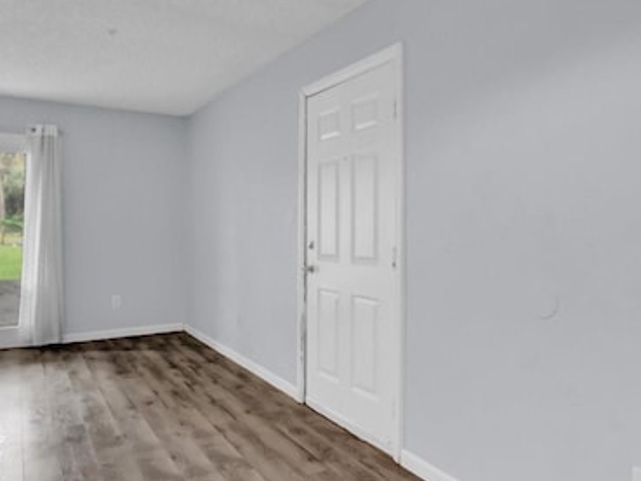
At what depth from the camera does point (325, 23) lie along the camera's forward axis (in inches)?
127

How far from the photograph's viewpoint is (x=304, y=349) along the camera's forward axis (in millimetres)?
3537

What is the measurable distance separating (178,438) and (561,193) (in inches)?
96.4

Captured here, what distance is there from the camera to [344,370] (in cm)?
313

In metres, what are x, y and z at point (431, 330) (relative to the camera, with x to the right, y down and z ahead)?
(0.54, 0.44, 2.47)

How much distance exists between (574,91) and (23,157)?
16.9 ft

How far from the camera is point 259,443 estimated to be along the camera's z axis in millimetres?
2910

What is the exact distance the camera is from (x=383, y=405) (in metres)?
2.82

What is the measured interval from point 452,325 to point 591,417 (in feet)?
2.29

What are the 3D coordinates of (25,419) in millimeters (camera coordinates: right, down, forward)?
(-1893, 1147, 3243)

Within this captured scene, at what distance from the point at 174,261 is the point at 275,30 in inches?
131

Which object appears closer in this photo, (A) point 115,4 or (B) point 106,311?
(A) point 115,4

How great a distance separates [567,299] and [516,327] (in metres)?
0.25

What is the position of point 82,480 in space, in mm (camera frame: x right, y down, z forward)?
(-1163, 1171, 2475)

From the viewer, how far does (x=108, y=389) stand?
383cm

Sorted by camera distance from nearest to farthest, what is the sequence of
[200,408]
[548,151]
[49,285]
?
[548,151] < [200,408] < [49,285]

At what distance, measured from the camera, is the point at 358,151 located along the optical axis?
3.00 m

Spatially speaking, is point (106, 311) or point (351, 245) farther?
point (106, 311)

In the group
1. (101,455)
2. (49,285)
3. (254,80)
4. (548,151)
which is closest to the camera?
(548,151)

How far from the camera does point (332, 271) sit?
3.25m

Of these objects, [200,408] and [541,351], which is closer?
[541,351]

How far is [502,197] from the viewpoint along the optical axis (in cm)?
211

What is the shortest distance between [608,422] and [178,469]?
2.00 meters
